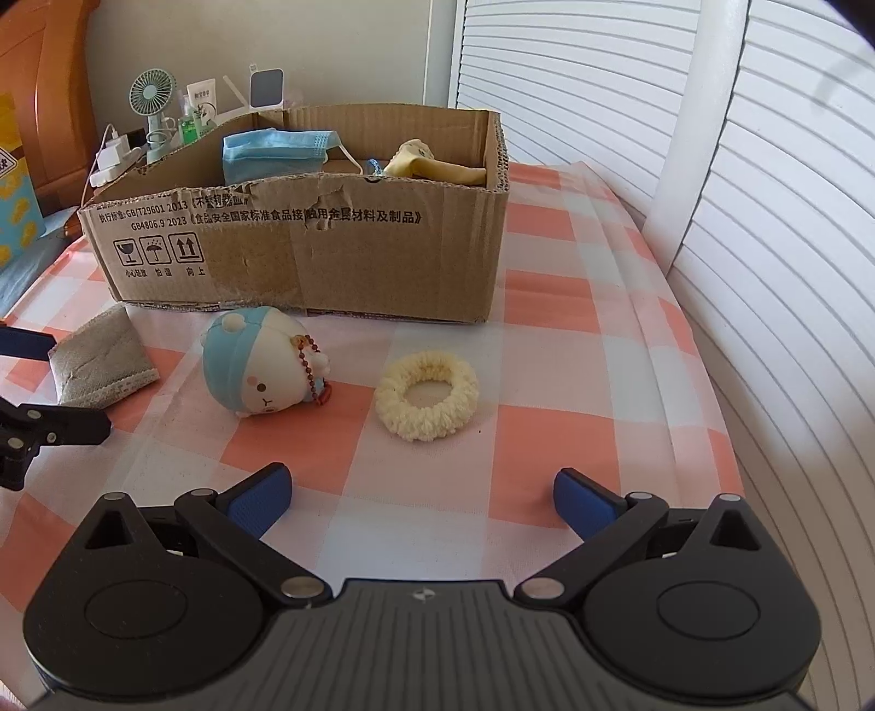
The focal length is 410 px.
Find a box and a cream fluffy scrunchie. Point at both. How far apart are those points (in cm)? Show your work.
Box: at (342, 240), depth ≈ 17.9 cm
Cream fluffy scrunchie: at (408, 420), depth ≈ 16.4 cm
Gap in the image plane ≈ 8.6 cm
Depth gap = 17.9 − 16.4 = 1.5 cm
Distance = √(gap in the image plane² + depth gap²) = √(8.6² + 1.5²) = 8.7 cm
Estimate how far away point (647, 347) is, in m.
0.208
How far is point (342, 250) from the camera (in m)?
0.183
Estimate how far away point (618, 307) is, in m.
0.231
